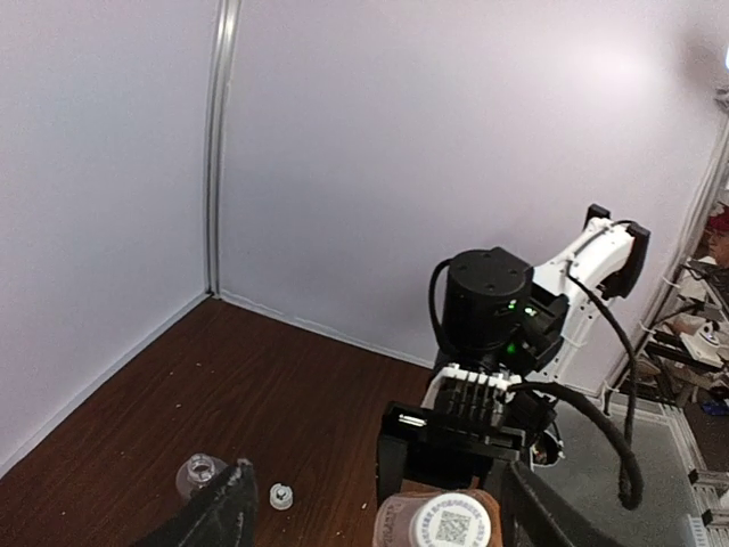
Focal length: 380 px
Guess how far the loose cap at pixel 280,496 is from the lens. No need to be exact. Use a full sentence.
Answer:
The estimated depth of the loose cap at pixel 280,496 from the camera is 19 inches.
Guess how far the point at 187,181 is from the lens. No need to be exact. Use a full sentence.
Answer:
The estimated depth of the point at 187,181 from the camera is 30 inches.
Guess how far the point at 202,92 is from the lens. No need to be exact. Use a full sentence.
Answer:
The estimated depth of the point at 202,92 from the camera is 27 inches.
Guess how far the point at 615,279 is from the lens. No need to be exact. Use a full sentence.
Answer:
The estimated depth of the point at 615,279 from the camera is 18 inches.
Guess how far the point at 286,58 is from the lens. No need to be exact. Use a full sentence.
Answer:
The estimated depth of the point at 286,58 from the camera is 26 inches.
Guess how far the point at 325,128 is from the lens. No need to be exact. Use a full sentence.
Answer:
The estimated depth of the point at 325,128 from the camera is 28 inches.
